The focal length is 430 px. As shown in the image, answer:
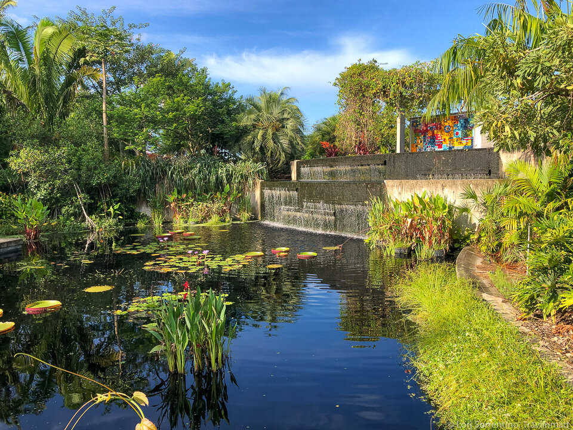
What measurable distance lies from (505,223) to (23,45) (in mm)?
13959

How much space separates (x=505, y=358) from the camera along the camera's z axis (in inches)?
120

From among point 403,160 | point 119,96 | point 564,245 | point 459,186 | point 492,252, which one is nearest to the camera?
point 564,245

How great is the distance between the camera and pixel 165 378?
340cm

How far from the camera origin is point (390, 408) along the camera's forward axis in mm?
2920

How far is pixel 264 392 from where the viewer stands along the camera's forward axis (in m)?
3.18

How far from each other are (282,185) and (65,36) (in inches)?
319

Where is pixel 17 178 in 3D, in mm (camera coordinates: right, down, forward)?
(-7847, -1052, 12625)

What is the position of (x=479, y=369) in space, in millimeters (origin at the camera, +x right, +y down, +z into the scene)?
(1330, 1067, 2986)

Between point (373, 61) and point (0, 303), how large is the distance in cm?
1650

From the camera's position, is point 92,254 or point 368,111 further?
point 368,111

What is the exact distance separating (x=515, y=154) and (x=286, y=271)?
17.3ft

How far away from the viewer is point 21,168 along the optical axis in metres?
11.8

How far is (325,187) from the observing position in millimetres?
11578

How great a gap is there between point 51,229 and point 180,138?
22.2 feet

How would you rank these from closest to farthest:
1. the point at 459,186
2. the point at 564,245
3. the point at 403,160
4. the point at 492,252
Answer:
the point at 564,245 < the point at 492,252 < the point at 459,186 < the point at 403,160

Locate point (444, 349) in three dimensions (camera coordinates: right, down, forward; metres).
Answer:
(1.26, 1.07, 3.46)

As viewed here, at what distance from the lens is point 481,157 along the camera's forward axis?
10289 millimetres

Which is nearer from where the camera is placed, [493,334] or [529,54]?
[493,334]

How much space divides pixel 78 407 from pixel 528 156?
7.94 m

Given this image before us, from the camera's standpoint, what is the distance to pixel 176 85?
54.8ft

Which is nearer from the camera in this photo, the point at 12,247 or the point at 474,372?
the point at 474,372

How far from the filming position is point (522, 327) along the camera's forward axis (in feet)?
11.9
